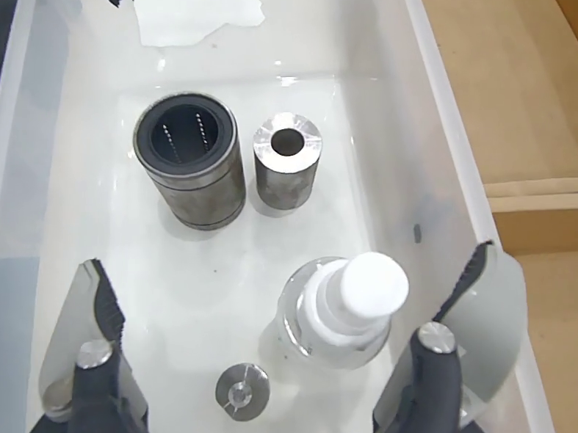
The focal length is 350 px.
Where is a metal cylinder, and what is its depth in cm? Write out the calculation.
Location: (287, 144)
Edge pixels: (287, 112), (287, 209)
Span in the image = 209 − 112 = 97 px
Actual span ≈ 6.0 cm
Depth = focal length × actual span / span in the image = 350 × 6.0 / 97 = 21.6 cm
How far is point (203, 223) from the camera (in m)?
0.218
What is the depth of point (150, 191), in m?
0.239
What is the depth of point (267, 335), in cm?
21.2
